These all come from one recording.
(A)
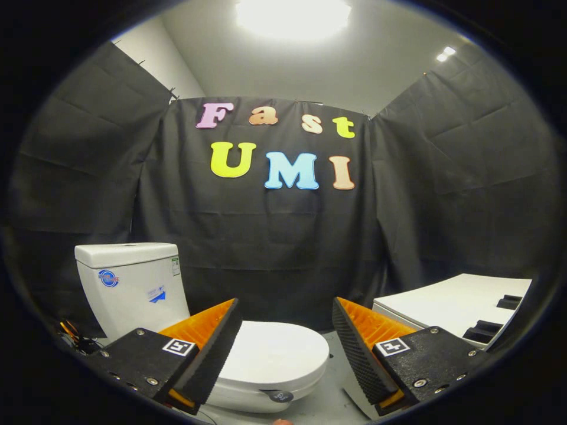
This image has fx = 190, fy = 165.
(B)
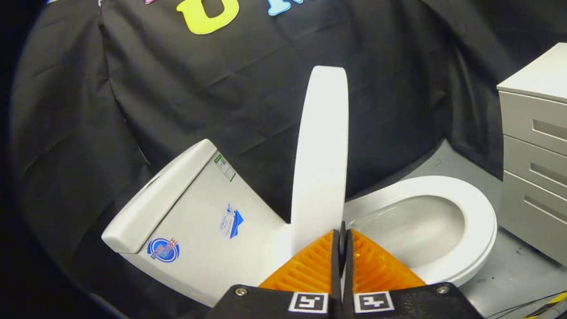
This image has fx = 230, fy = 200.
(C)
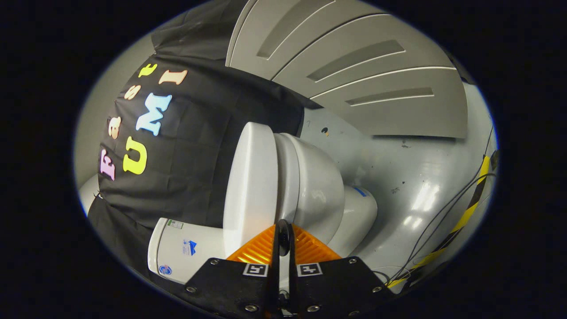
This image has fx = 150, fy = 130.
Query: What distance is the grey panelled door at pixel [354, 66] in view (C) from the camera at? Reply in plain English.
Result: The depth is 15.3 cm.
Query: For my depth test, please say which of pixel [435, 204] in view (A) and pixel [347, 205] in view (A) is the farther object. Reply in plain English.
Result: I'd go with pixel [347, 205] in view (A).
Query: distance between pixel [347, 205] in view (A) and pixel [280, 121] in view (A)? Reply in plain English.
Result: 96.8 cm
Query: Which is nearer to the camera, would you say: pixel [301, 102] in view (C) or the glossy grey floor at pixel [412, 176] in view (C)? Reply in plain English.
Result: The glossy grey floor at pixel [412, 176] in view (C), it seems.
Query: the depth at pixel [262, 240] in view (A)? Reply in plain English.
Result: It's 115.8 cm away.
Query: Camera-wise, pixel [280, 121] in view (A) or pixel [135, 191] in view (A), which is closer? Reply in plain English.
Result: Closer: pixel [135, 191] in view (A)
